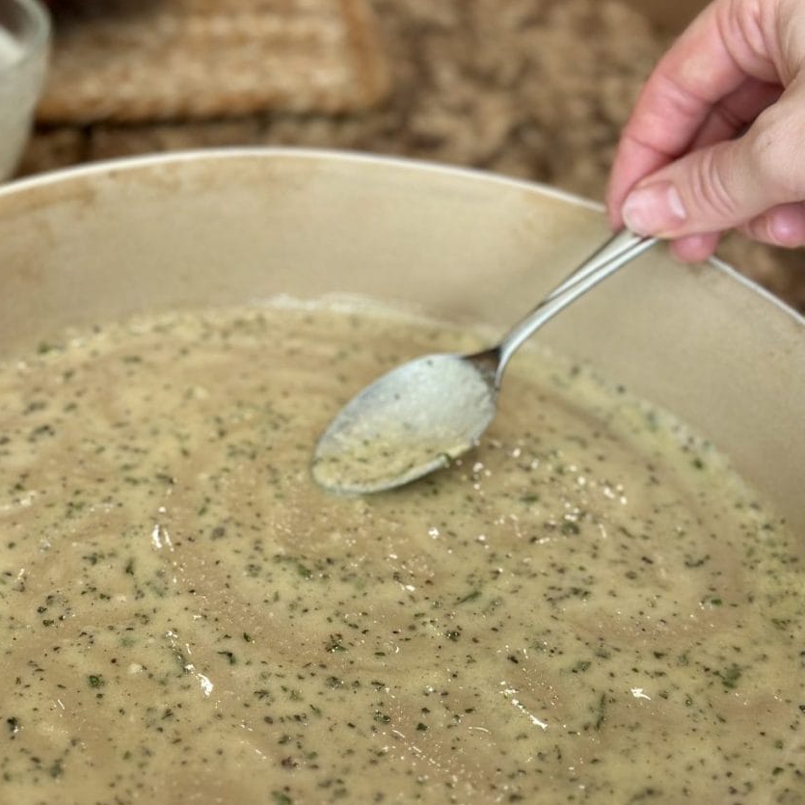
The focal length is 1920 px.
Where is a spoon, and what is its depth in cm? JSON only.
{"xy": [442, 397], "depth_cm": 52.5}
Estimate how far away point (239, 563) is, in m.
0.481
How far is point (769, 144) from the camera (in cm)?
45.4
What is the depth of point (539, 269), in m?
0.549
